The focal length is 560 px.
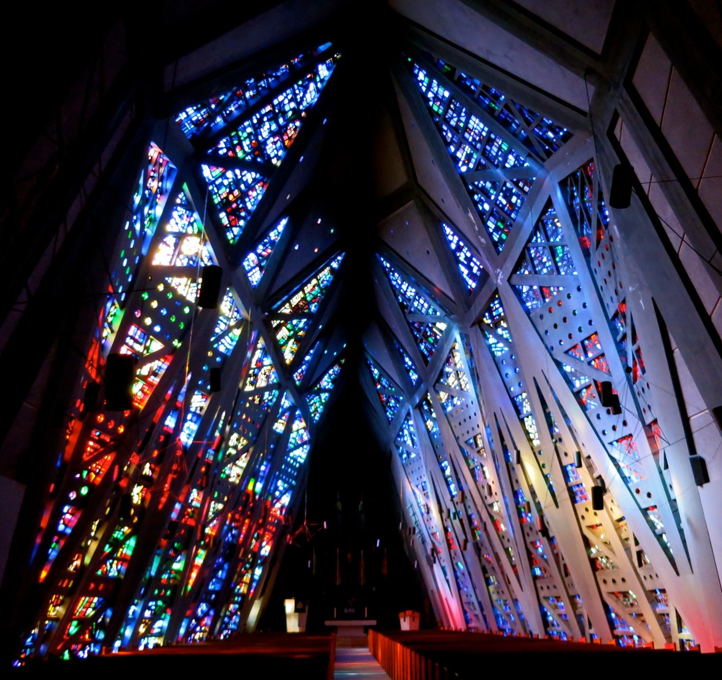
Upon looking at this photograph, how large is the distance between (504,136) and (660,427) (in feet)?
17.1

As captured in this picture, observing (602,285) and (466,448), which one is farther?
(466,448)

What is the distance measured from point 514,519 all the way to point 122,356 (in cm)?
891

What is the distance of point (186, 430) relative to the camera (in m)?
10.4

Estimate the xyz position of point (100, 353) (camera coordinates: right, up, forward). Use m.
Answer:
(-3.41, -0.18, 7.34)

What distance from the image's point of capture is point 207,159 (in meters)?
9.07

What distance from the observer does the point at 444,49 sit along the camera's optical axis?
30.2 ft

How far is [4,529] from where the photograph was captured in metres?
6.05

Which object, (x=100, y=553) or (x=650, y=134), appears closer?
(x=650, y=134)

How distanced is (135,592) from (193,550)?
2.23 meters

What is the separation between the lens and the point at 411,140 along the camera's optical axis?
11836 millimetres

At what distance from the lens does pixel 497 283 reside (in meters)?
10.6

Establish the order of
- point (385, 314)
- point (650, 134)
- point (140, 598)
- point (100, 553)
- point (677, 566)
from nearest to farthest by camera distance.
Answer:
point (650, 134)
point (677, 566)
point (100, 553)
point (140, 598)
point (385, 314)

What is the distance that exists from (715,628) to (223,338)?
350 inches

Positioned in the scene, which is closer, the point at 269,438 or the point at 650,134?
the point at 650,134

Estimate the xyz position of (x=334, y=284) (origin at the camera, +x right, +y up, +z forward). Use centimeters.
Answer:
(-76, 159, 1617)

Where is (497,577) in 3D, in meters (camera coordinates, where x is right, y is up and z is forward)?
(3.36, -5.84, 13.81)

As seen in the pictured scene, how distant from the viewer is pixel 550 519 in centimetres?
1026

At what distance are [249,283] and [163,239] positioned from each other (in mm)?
3609

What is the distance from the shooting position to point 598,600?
365 inches

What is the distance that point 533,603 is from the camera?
11.6 metres

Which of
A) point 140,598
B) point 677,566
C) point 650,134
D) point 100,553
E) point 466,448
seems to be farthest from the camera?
point 466,448

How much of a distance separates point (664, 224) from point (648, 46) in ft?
5.74
